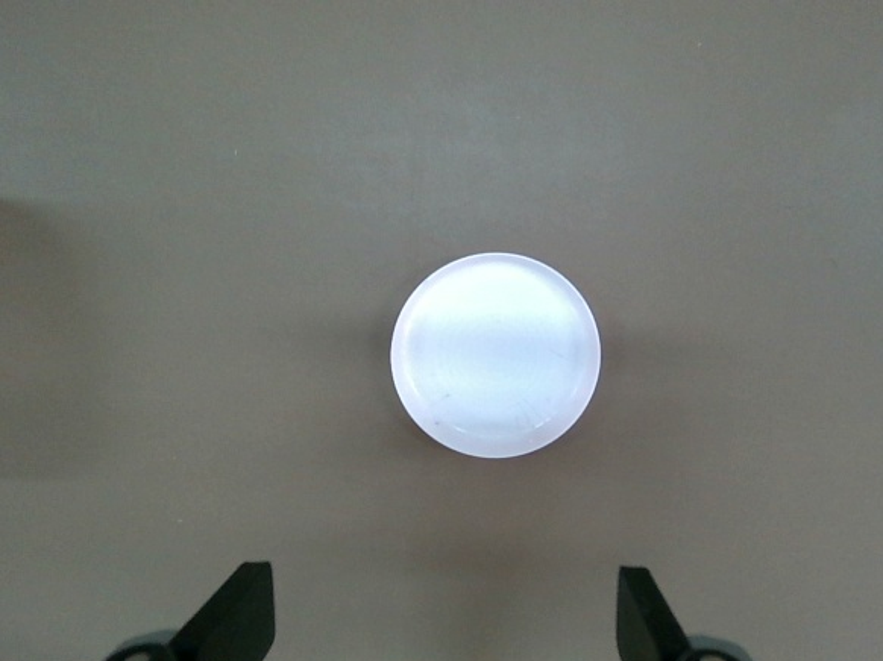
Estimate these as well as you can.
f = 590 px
Measured sideways from the fingers, the position of the white plate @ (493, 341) is 2 centimeters right.
To be level with the white plate, the gripper must still advance 37 centimeters.
Seen from the wrist camera, the white plate sits off the gripper axis vertically, at 4 centimeters up.
